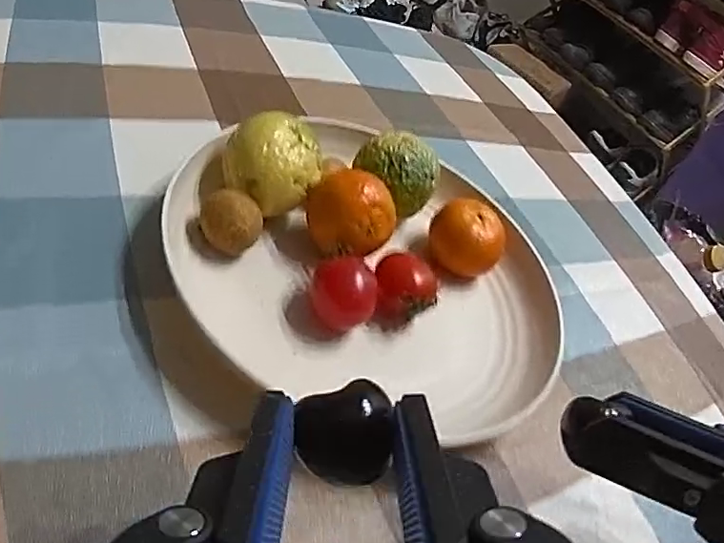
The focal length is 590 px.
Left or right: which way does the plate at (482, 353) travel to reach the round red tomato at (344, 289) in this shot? Left
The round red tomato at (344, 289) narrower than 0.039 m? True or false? True
